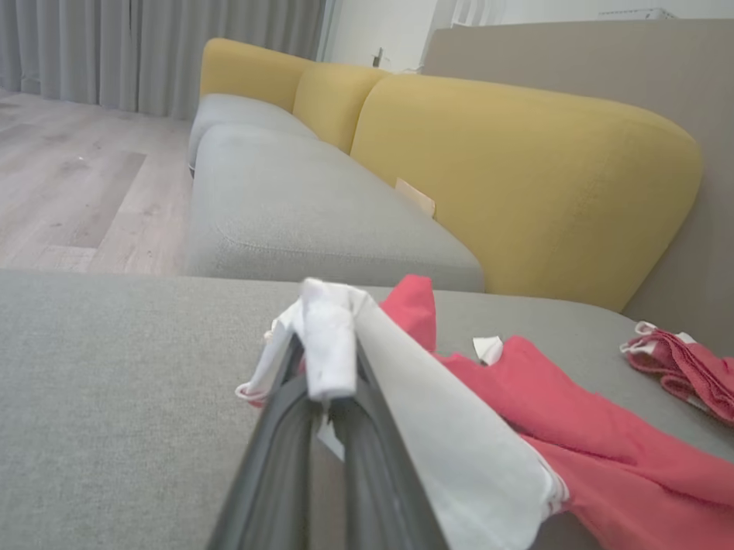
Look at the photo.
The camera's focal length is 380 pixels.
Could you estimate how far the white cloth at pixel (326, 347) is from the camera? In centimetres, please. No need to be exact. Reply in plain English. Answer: The white cloth at pixel (326, 347) has a depth from the camera of 8 cm.
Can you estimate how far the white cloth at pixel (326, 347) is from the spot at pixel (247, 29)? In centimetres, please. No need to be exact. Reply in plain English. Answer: The straight-line distance between the spot at pixel (247, 29) and the white cloth at pixel (326, 347) is 377 cm.
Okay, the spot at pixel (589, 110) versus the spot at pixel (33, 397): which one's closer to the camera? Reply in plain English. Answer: Comparing how far the spot at pixel (589, 110) and the spot at pixel (33, 397) are from the camera, the nearer is the spot at pixel (33, 397).
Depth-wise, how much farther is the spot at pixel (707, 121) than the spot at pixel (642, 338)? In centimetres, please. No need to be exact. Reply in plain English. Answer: Seen from the camera, the spot at pixel (707, 121) lies further off than the spot at pixel (642, 338) by about 34 cm.
